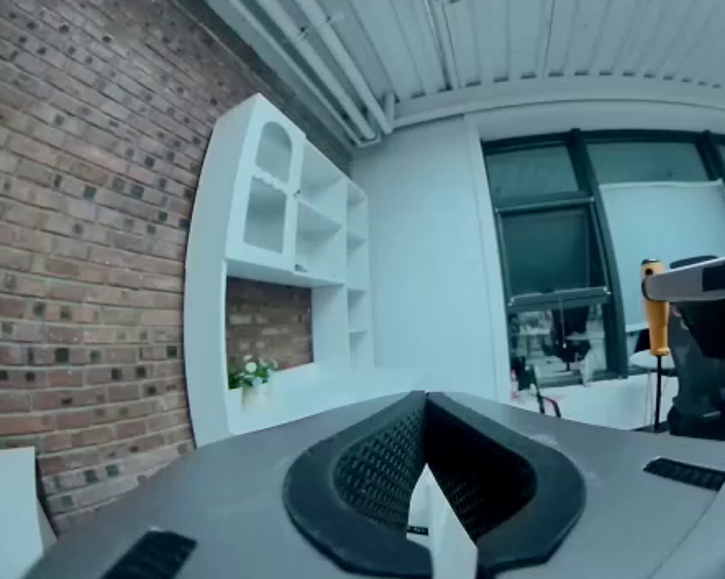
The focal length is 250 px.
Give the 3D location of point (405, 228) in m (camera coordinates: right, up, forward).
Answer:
(0.317, 0.457, 1.806)

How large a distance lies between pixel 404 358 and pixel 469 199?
1.260 m

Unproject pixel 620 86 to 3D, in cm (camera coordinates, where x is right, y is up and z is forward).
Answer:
(206.4, 173.3, 96.3)

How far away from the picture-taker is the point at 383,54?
1392 millimetres

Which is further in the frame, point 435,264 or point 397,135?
point 397,135

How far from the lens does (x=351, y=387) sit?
3.677 feet

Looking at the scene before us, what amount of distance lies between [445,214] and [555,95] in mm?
1392

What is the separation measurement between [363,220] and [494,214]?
3.403ft

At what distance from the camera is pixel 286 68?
1233 millimetres

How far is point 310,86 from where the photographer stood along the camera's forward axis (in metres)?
1.327

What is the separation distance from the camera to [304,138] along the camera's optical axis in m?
1.038

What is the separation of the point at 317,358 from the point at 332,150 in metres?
1.543

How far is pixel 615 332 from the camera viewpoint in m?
1.280

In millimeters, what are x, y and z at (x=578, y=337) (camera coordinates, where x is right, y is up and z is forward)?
(1679, -418, 1499)

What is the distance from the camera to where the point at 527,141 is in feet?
5.555

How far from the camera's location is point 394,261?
1.816 meters

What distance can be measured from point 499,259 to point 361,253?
94.0 cm

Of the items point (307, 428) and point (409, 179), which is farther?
point (409, 179)

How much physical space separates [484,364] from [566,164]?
1.906 metres

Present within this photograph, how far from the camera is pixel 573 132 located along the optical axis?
1463 mm
